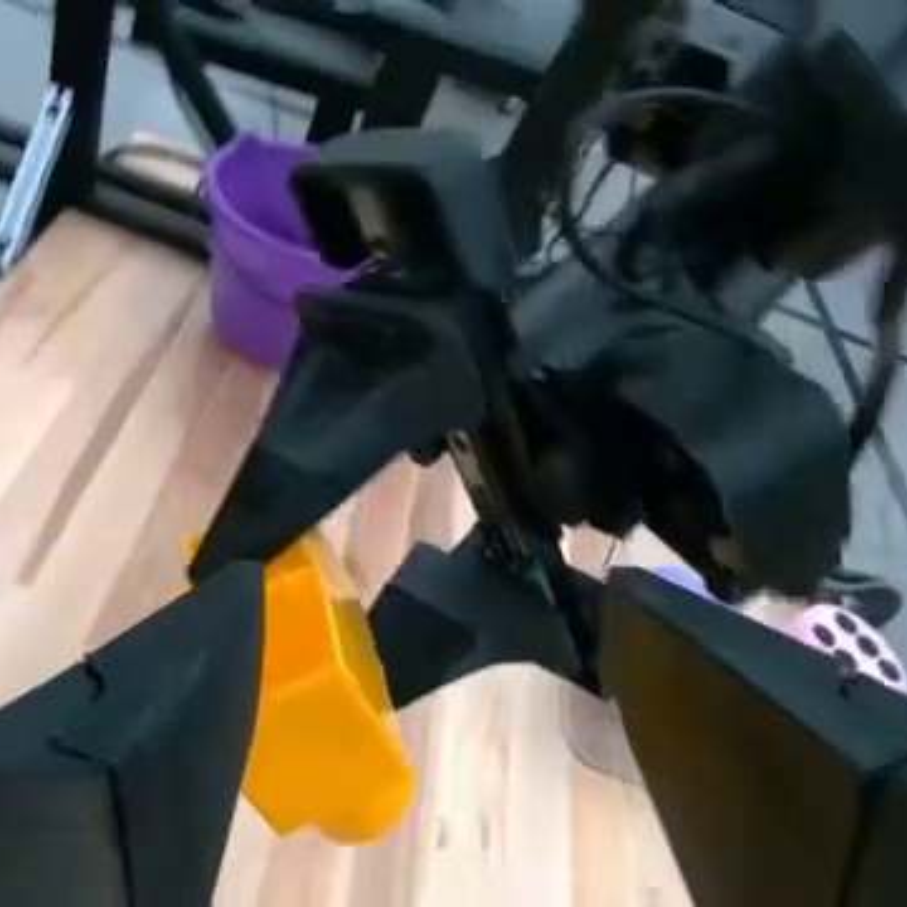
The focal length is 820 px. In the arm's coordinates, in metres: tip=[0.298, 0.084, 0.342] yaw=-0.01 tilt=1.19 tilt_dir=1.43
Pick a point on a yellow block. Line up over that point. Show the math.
Yellow block: pixel (316, 694)
Going straight down, the gripper lands at: (293, 832)
Gap right in the image ~ -0.004 m
Gap up in the image ~ 0.015 m
Image right, in the arm's axes = (cos(yaw), sin(yaw)) = (cos(-0.01), sin(-0.01)) = (1.000, -0.010)
Image up, in the arm's axes = (-sin(yaw), cos(yaw)) = (0.010, 1.000)
Move = gap right * image right + gap up * image up = -0.004 * (1.000, -0.010) + 0.015 * (0.010, 1.000) = (-0.004, 0.015) m
New position = tip + move = (0.298, 0.084) + (-0.004, 0.015) = (0.294, 0.099) m
Distance to move = sqrt((-0.004)**2 + 0.015**2) = 0.016 m
Lined up already (within 0.02 m)? 0.016 < 0.02, so yes
